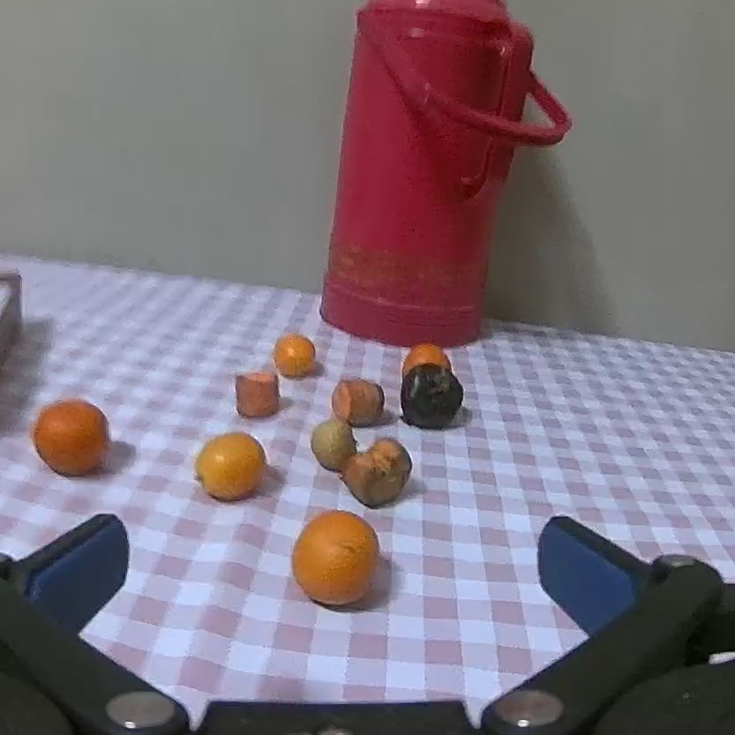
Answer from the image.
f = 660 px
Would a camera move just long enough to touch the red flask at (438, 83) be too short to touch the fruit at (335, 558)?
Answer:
No.
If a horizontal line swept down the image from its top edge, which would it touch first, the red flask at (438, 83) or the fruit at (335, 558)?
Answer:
The red flask.
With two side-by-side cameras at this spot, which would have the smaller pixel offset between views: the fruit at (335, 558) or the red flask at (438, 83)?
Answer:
The red flask.
